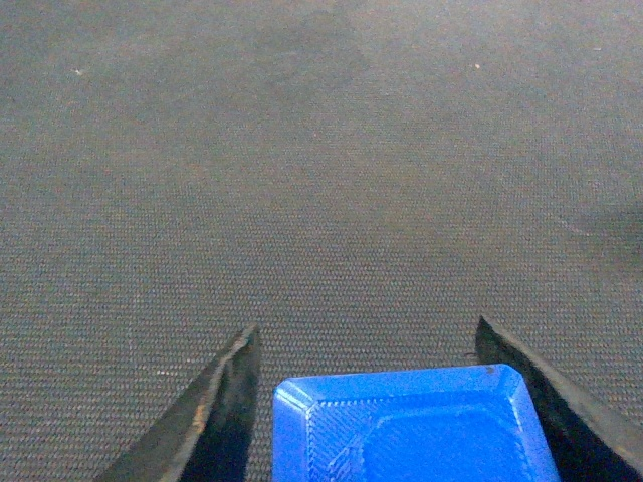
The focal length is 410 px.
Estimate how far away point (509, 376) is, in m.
0.07
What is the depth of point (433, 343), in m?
0.15
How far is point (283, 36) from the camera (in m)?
0.32
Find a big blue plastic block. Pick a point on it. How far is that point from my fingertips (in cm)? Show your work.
Where the fingertips would meet: pixel (366, 343), depth ≈ 10.0 cm
Big blue plastic block: pixel (445, 424), depth ≈ 6.6 cm
Ahead = object depth − fingertip depth = 6.6 − 10.0 = -3.4 cm
Right of the fingertips ≈ 1.0 cm
Down from the fingertips ≈ 0.5 cm
Distance = √(ahead² + right² + down²) = √((-3.4)² + 1.0² + 0.5²) = 3.6 cm
